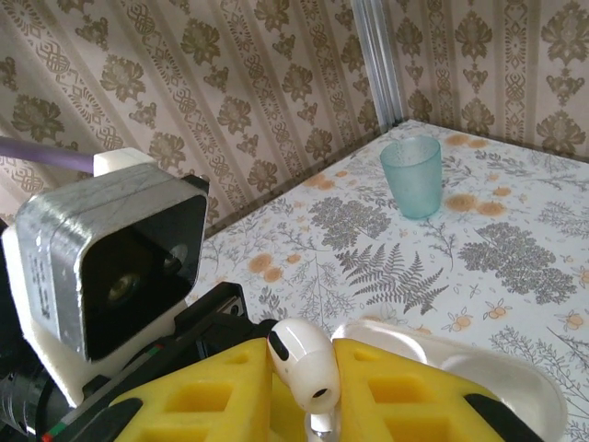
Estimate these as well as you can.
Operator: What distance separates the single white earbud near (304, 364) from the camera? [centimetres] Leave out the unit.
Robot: 7.7
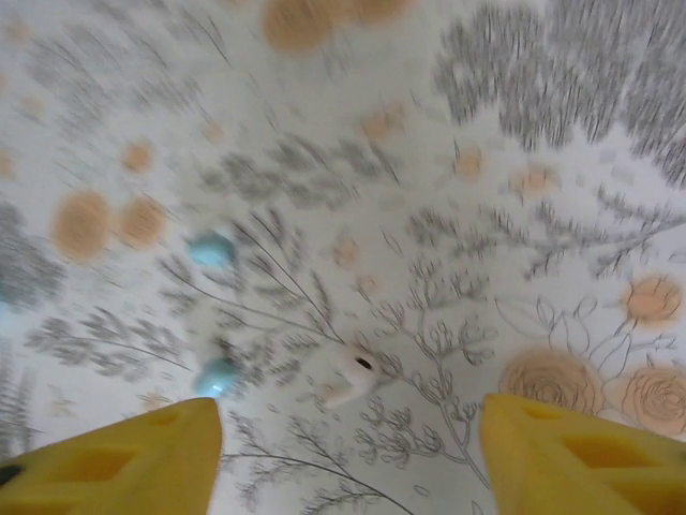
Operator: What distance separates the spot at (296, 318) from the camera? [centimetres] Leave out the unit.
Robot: 20.4
